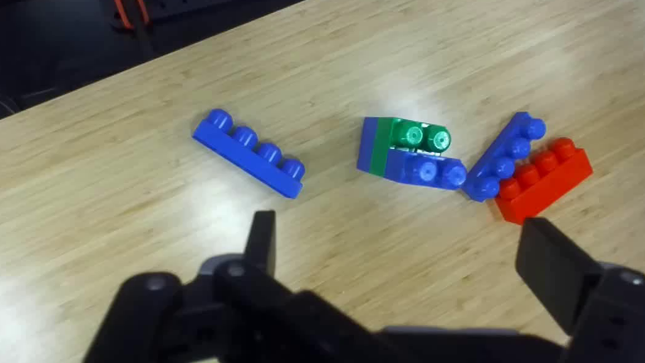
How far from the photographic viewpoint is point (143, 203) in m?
0.480

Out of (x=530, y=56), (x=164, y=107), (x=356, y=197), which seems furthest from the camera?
(x=530, y=56)

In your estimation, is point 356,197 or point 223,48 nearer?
point 223,48

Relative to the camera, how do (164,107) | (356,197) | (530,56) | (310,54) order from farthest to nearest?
(530,56), (356,197), (310,54), (164,107)

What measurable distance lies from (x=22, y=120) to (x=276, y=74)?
0.842ft

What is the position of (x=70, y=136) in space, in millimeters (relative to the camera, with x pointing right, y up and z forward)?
(-254, 45, 451)

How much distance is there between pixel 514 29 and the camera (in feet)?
1.864

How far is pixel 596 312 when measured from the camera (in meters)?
0.095

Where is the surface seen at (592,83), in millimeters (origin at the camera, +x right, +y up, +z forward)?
(367, 134, 615)

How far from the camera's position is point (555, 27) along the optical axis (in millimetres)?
585

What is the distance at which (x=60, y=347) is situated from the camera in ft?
1.561

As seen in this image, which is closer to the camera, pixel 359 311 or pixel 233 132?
pixel 233 132

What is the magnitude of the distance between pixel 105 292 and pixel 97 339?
444 mm

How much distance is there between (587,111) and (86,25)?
2.118 ft

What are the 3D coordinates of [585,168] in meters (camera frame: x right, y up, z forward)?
(0.348, 0.017, 0.596)

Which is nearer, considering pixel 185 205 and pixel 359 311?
pixel 185 205

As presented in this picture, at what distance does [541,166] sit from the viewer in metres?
0.583

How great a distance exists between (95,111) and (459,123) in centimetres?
41.7

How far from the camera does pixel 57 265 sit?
18.29 inches

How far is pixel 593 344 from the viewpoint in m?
0.086

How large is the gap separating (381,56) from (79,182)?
357 mm

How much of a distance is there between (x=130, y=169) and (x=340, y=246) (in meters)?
0.252

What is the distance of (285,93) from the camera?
0.502m
